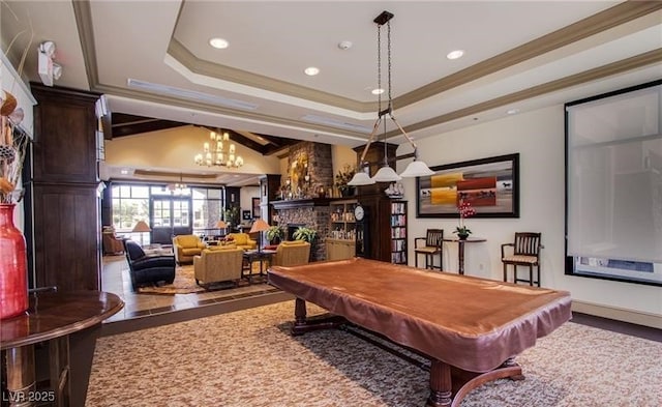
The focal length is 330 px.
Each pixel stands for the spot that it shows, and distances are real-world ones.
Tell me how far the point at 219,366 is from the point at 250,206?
1328cm

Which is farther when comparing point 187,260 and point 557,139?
point 187,260

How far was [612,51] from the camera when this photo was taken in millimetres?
3363

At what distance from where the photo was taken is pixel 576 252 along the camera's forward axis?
4602 millimetres

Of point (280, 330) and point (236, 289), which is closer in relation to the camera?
point (280, 330)

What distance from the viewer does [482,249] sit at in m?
5.88

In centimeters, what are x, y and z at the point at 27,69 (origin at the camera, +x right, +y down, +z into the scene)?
(-311, -137, 334)

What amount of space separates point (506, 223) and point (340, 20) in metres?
4.27

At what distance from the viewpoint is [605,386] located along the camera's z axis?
2666 millimetres

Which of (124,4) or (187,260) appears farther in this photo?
(187,260)

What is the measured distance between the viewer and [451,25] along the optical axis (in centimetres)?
334

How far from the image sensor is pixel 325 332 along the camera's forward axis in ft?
13.0

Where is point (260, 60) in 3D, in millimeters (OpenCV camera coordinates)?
(-891, -1796, 4102)

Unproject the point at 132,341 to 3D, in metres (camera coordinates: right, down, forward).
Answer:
(-2.28, 1.59, 3.76)

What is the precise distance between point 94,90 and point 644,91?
22.2 feet

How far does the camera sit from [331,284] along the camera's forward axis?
9.91 ft

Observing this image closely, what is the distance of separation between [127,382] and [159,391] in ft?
1.26

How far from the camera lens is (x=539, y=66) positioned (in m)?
3.74

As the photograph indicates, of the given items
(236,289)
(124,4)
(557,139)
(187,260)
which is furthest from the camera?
(187,260)

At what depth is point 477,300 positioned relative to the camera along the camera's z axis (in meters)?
2.42

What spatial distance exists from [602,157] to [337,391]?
4.49 metres

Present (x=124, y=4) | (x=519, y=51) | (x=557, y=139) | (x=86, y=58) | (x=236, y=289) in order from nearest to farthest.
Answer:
(x=124, y=4), (x=86, y=58), (x=519, y=51), (x=557, y=139), (x=236, y=289)

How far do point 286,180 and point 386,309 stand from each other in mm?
9709
